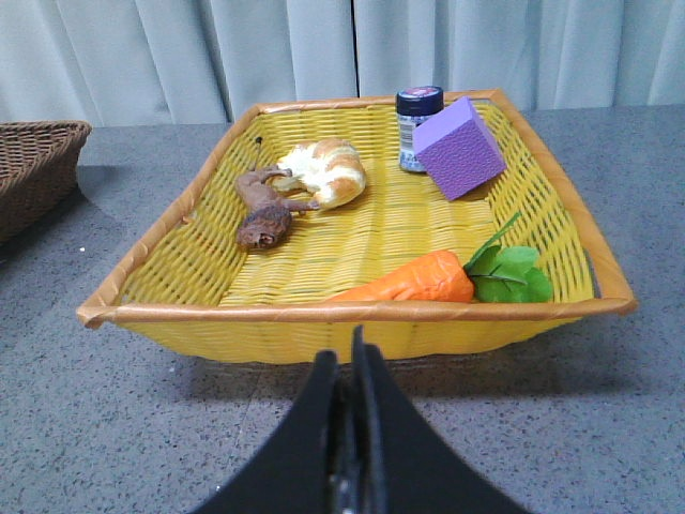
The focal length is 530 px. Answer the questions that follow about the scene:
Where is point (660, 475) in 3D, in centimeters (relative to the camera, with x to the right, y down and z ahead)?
(16.0, 11.5, 26.4)

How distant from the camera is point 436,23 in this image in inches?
26.16

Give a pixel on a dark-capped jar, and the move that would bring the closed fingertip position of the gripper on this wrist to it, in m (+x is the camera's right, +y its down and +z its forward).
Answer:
(415, 121), offset (0.073, -0.153, 0.404)

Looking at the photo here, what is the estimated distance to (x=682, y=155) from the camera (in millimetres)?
558

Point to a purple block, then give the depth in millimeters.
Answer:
[458,146], 460 millimeters

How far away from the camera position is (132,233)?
1.700 ft

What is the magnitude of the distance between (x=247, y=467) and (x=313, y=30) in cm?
68.2

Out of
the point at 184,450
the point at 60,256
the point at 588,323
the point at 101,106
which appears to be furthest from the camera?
the point at 101,106

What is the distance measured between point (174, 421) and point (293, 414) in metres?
0.263

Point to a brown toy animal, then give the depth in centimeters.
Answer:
[262,210], 44.9 centimeters

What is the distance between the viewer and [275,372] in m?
0.345

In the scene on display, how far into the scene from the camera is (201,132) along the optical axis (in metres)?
0.751

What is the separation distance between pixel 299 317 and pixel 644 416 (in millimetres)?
199

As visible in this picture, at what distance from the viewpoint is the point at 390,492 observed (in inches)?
2.55

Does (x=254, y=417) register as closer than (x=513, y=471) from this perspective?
No

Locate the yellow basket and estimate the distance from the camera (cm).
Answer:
(321,315), 26.9 cm

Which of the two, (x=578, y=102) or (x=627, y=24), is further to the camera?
(x=578, y=102)

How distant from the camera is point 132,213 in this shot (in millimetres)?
557

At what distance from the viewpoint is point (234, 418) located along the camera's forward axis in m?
0.317

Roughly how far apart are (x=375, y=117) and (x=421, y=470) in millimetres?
546

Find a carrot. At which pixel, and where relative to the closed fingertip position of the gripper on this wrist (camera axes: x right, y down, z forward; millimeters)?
[412,281], offset (42, -9, 208)

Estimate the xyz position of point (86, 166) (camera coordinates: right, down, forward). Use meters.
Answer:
(-0.323, -0.100, 0.678)
